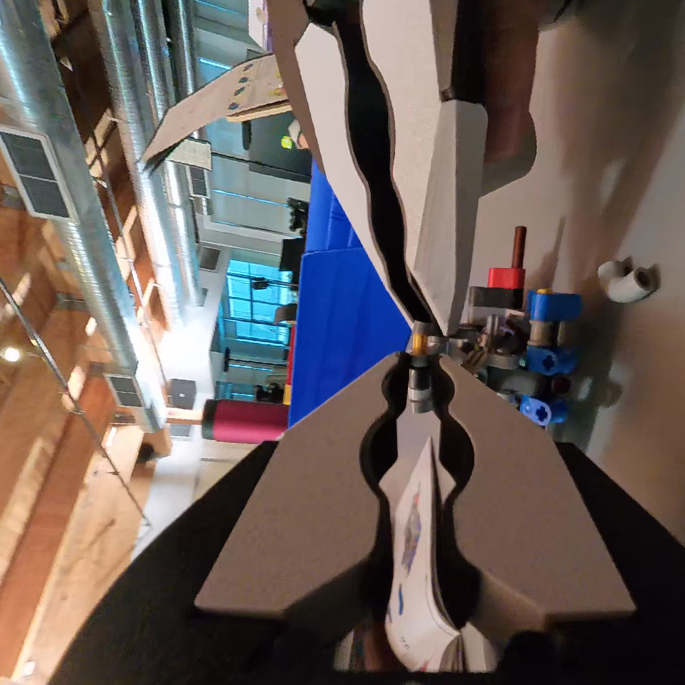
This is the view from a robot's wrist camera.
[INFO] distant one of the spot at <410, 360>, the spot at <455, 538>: The spot at <410, 360>.
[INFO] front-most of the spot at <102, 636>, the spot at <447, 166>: The spot at <102, 636>.
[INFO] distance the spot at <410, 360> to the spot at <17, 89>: 412.7 cm.
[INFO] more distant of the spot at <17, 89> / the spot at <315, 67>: The spot at <17, 89>.
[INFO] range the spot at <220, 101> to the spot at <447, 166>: 113.6 cm.
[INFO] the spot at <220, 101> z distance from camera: 112.3 cm.
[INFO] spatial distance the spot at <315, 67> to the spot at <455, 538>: 15.1 cm.
